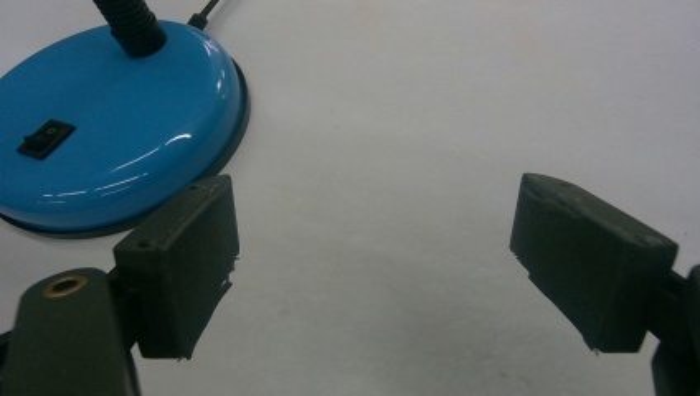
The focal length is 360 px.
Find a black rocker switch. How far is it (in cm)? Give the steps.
Position in the image: (47, 139)
Edges: (26, 155), (64, 122)
Apparent size = √((64 - 26)² + (155 - 122)²) = 50 px
Physical size ≈ 2.2 cm
Depth = focal length · physical size / apparent size = 360 · 2.2 / 50 = 15.8 cm
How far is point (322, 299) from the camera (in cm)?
14.4
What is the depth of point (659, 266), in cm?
6.6
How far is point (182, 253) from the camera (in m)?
0.071
